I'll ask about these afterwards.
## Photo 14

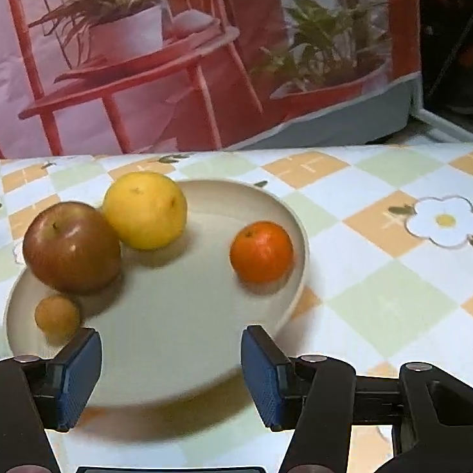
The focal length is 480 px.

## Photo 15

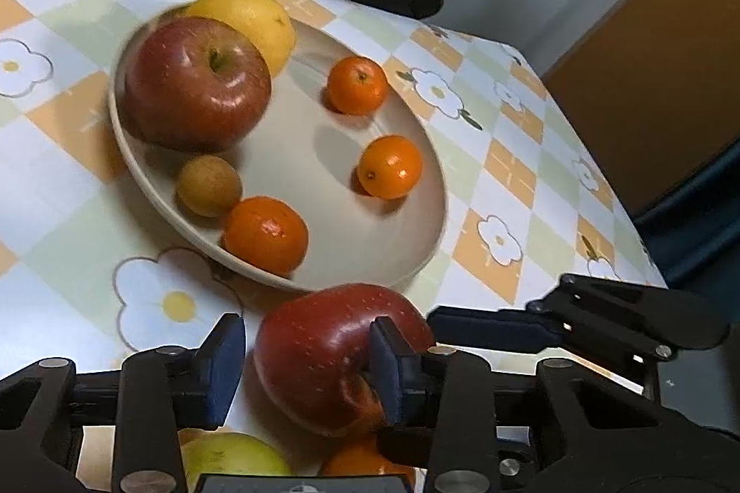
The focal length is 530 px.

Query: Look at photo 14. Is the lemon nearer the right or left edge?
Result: left
